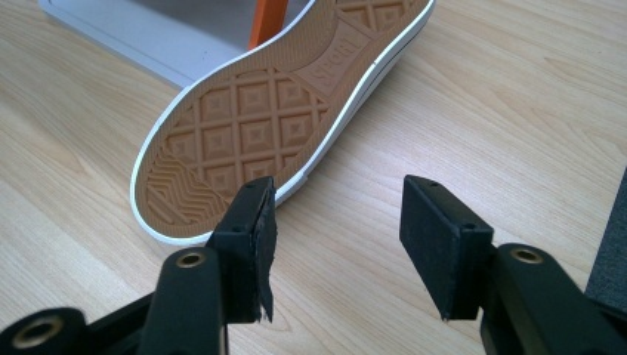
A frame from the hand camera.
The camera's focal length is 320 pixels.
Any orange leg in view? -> yes
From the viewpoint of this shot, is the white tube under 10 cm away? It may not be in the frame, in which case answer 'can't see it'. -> can't see it
